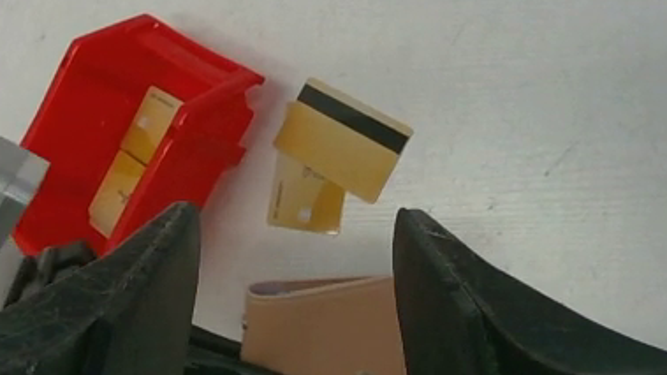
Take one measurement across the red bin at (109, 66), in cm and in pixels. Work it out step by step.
Physical size ≈ 12.9 cm
Edges: (39, 110), (208, 194)
Size in the image = √((208 − 39)² + (194 − 110)²) = 189 px
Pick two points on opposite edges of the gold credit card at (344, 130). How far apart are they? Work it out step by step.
Physical size ≈ 5.4 cm
Edges: (321, 175), (359, 102)
Size in the image = √((359 − 321)² + (175 − 102)²) = 82 px
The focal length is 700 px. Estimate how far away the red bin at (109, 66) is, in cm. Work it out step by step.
Distance from the camera = focal length × physical size ÷ size in the image = 700 × 12.9 ÷ 189 = 47.8 cm
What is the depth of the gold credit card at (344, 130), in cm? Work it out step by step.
Distance from the camera = focal length × physical size ÷ size in the image = 700 × 5.4 ÷ 82 = 46.1 cm
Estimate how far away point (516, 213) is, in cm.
39.2
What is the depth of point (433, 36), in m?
0.438
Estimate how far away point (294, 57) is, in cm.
48.2
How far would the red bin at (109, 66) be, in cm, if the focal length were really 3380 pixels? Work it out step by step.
Distance from the camera = focal length × physical size ÷ size in the image = 3380 × 12.9 ÷ 189 = 230.7 cm
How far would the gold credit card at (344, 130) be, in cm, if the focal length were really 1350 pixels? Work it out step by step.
Distance from the camera = focal length × physical size ÷ size in the image = 1350 × 5.4 ÷ 82 = 88.9 cm
